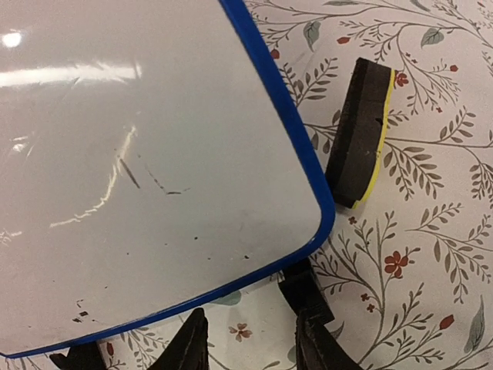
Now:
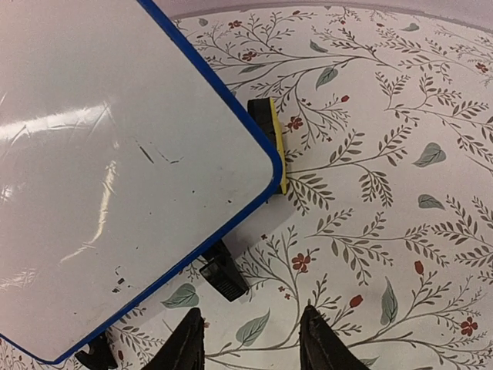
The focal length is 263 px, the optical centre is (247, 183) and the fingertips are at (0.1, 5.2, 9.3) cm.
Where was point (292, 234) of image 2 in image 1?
[390, 223]
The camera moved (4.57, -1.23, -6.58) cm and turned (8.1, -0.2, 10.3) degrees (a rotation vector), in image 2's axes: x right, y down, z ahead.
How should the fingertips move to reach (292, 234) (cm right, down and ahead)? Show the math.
Match in image 1: (390, 223)
Lens distortion: too large to triangulate
Depth ≈ 18.3 cm
Right of the camera = (x - centre x) · depth / focal length = (292 - 247) · 18.3 / 263 = 3.1 cm
Down from the camera = (y - centre y) · depth / focal length = (234 - 183) · 18.3 / 263 = 3.5 cm
From the fingertips = (right, down, depth) - fingertips = (3.1, 3.5, 18.3) - (0.1, 5.2, 9.3) = (3.0, -1.7, 9.0) cm
Between the fingers? no
